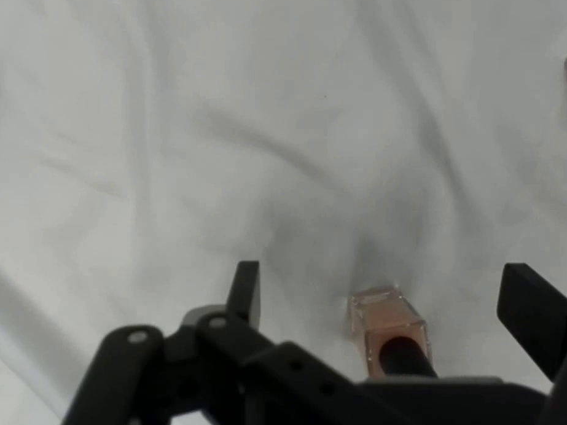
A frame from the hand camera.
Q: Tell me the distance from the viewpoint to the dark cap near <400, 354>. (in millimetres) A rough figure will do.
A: 170
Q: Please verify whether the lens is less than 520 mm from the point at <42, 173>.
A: Yep
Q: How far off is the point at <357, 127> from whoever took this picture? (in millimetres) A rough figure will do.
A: 212
